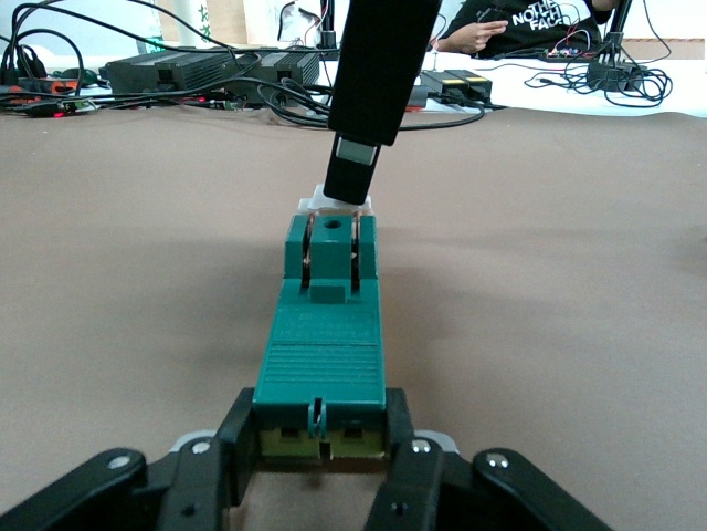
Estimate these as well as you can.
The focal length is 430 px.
**Question:** Please give distance of the load switch at column 320, row 352 from pixel column 357, row 284. (in millimetres) Answer in JSON.
**Answer:** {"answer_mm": 45}

**Question:** What's the distance to pixel column 357, row 284 from the camera position in millimetres? Answer in JSON.
**Answer:** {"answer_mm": 189}

**Question:** distance camera the load switch at column 320, row 352
(in millimetres) Answer in JSON.
**Answer:** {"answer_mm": 153}

**Question:** I want to know how far pixel column 249, row 232 is from pixel column 371, row 353. (in millimetres) Answer in JSON.
**Answer:** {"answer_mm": 172}

**Question:** I need to know which of pixel column 371, row 58 and pixel column 317, row 498 is farther from the camera. Answer in JSON.
**Answer:** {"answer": "pixel column 371, row 58"}

**Question:** Which sits further from the lens, pixel column 249, row 232 or pixel column 55, row 418? Answer in JSON.
**Answer:** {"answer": "pixel column 249, row 232"}

